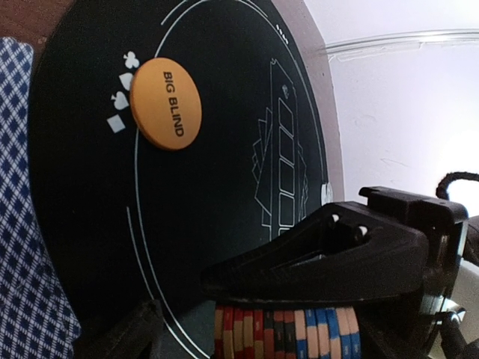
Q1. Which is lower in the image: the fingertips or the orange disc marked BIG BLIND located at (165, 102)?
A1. the fingertips

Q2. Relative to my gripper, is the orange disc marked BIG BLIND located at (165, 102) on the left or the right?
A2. left

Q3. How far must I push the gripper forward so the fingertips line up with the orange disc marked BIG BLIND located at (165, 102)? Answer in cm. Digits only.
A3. 5.8

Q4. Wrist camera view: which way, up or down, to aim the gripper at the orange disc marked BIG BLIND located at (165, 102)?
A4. up

